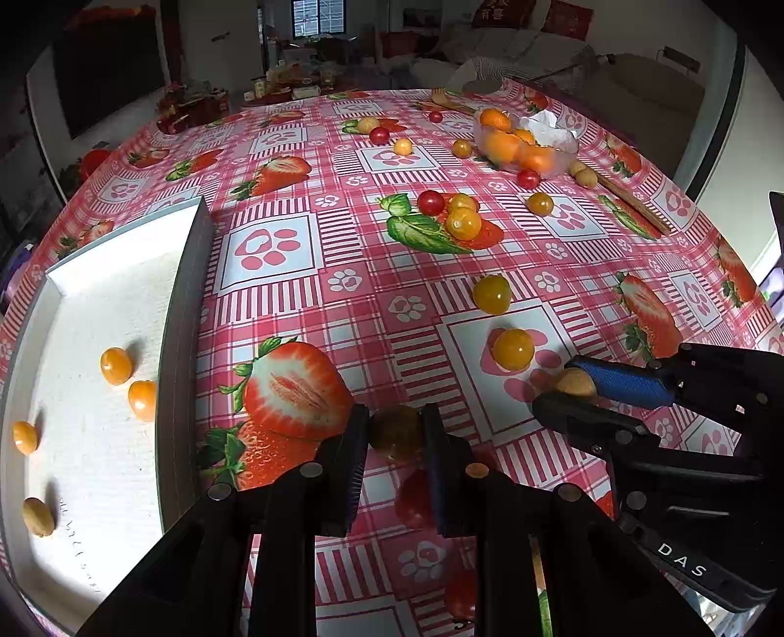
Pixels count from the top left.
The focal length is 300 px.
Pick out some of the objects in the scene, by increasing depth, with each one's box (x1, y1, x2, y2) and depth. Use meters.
red cherry tomato: [394, 469, 435, 529]; 0.103 m
red cherry tomato: [417, 190, 445, 216]; 0.202 m
red cherry tomato: [516, 168, 541, 190]; 0.241 m
orange fruit: [479, 108, 512, 133]; 0.256 m
red cherry tomato: [369, 126, 390, 146]; 0.282 m

